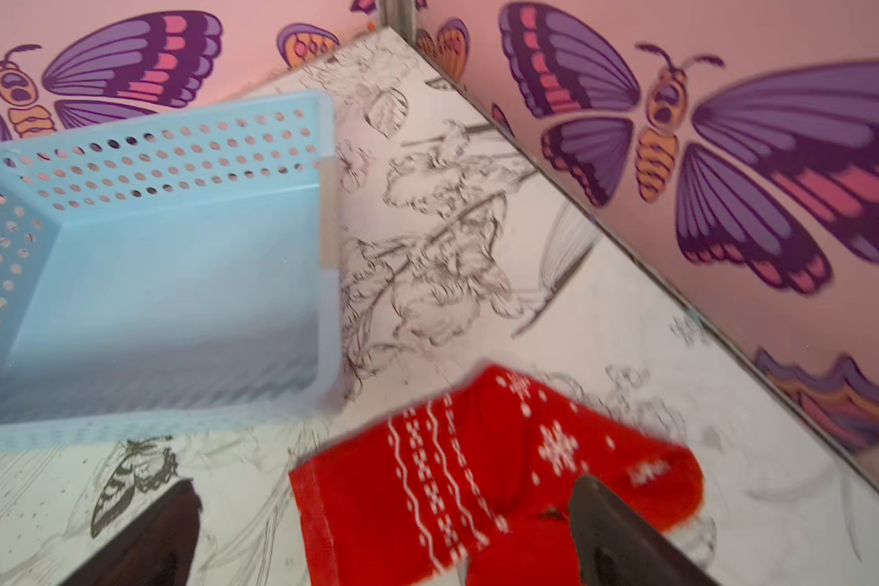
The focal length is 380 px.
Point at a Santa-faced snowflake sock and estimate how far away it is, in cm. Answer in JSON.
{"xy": [447, 480], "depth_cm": 22.3}
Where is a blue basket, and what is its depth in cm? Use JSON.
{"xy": [135, 307], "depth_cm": 31.0}
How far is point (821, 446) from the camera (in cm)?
21.3
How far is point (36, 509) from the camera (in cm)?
24.4
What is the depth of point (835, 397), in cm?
23.3
